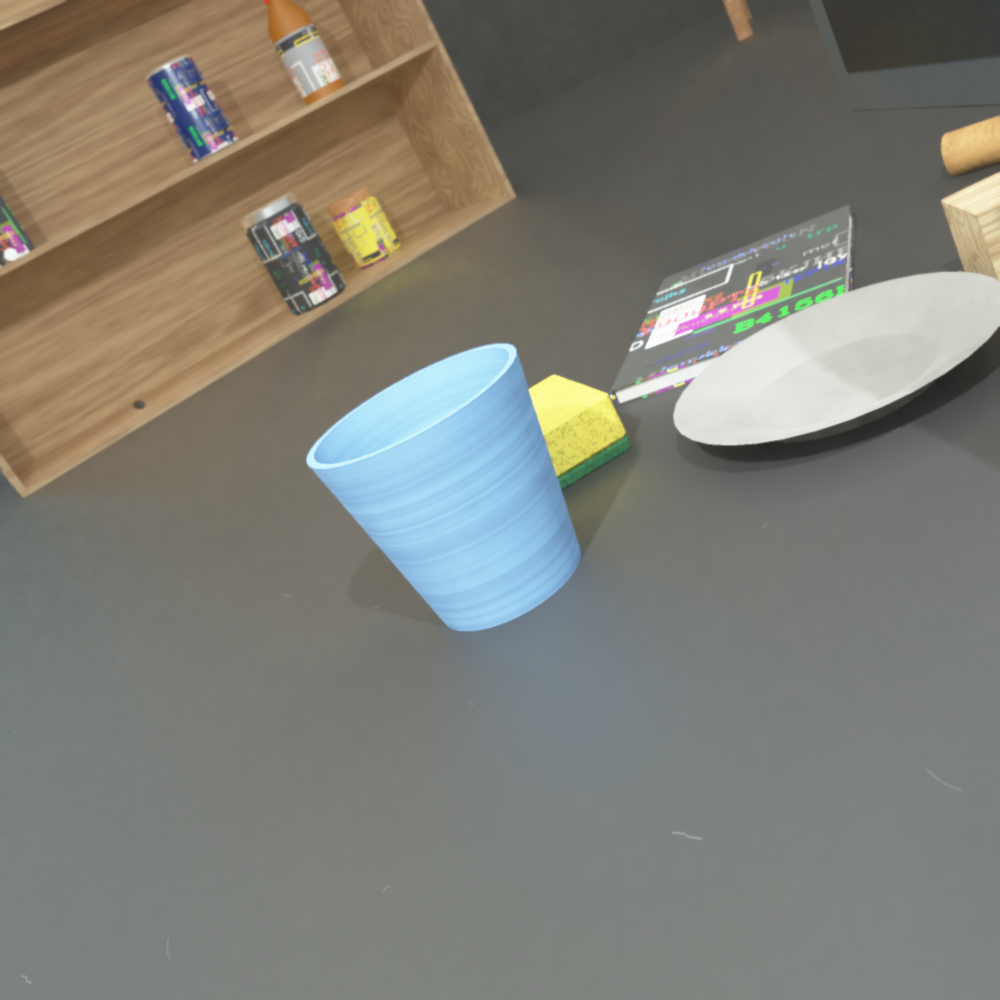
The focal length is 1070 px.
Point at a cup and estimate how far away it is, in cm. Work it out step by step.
Position in the image: (457, 487)
Edge pixels: (374, 541), (549, 453)
Apparent size = sqrt((549 - 374)^2 + (541 - 453)^2) = 196 px
Actual size: about 7.4 cm
Distance = focal length * actual size / apparent size = 1070 * 7.4 / 196 = 40.4 cm
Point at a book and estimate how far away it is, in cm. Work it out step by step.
Position in the image: (735, 302)
Edge pixels: (631, 348), (852, 259)
Apparent size = sqrt((852 - 631)^2 + (348 - 259)^2) = 238 px
Actual size: about 12.7 cm
Distance = focal length * actual size / apparent size = 1070 * 12.7 / 238 = 57.1 cm
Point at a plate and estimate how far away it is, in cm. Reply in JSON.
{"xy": [841, 361], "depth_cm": 46.9}
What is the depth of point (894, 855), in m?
0.23
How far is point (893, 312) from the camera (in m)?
0.47
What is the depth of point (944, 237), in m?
0.56
